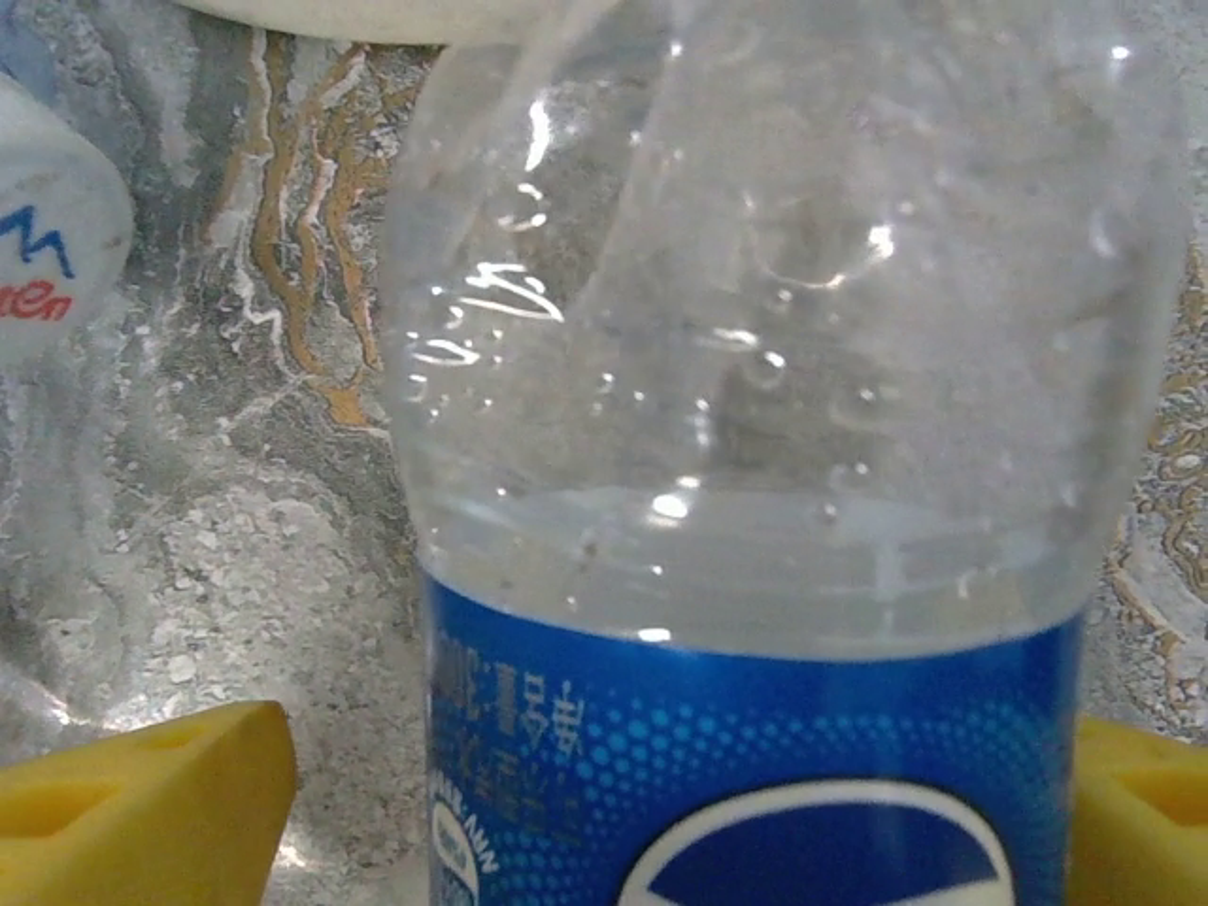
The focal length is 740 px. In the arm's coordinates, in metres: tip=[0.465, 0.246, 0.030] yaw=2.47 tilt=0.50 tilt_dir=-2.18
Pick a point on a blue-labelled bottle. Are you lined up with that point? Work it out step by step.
Blue-labelled bottle: pixel (778, 297)
Spot straight below the gripper: (614, 732)
Offset right in the image ≈ 0.024 m
Offset up in the image ≈ 0.057 m
Image right, in the arm's axes = (cos(yaw), sin(yaw)) = (cos(2.47), sin(2.47)) = (-0.783, 0.622)
Image up, in the arm's axes = (-sin(yaw), cos(yaw)) = (-0.622, -0.783)
Move = offset right * image right + offset up * image up = 0.024 * (-0.783, 0.622) + 0.057 * (-0.622, -0.783) = (-0.054, -0.030) m
Target = tip + move = (0.465, 0.246) + (-0.054, -0.030) = (0.411, 0.216) m
Length of the move = sqrt((-0.054)^2 + (-0.030)^2) = 0.062 m
Lined up (within 0.02 m)? 0.062 >= 0.02, so no
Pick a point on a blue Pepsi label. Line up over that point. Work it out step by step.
Blue Pepsi label: pixel (610, 772)
Spot straight below the gripper: (614, 732)
Offset right in the image ≈ 0.001 m
Offset up in the image ≈ 0.008 m, ignoring height (the point only appears below the landing spot because of the viewpoint)
Image right, in the arm's axes = (cos(yaw), sin(yaw)) = (cos(2.47), sin(2.47)) = (-0.783, 0.622)
Image up, in the arm's axes = (-sin(yaw), cos(yaw)) = (-0.622, -0.783)
Move = offset right * image right + offset up * image up = 0.001 * (-0.783, 0.622) + 0.008 * (-0.622, -0.783) = (-0.006, -0.006) m
Target = tip + move = (0.465, 0.246) + (-0.006, -0.006) = (0.459, 0.240) m
Length of the move = sqrt((-0.006)^2 + (-0.006)^2) = 0.008 m
Lined up to begin with (within 0.02 m)? 0.008 < 0.02, so yes
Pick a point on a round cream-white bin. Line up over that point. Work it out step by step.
Round cream-white bin: pixel (476, 29)
Spot straight below the gripper: (614, 732)
Offset right in the image ≈ -0.017 m
Offset up in the image ≈ 0.092 m
Image right, in the arm's axes = (cos(yaw), sin(yaw)) = (cos(2.47), sin(2.47)) = (-0.783, 0.622)
Image up, in the arm's axes = (-sin(yaw), cos(yaw)) = (-0.622, -0.783)
Move = offset right * image right + offset up * image up = -0.017 * (-0.783, 0.622) + 0.092 * (-0.622, -0.783) = (-0.044, -0.083) m
Target = tip + move = (0.465, 0.246) + (-0.044, -0.083) = (0.421, 0.163) m
Length of the move = sqrt((-0.044)^2 + (-0.083)^2) = 0.094 m
Lined up to begin with (within 0.02 m)? 0.094 >= 0.02, so no
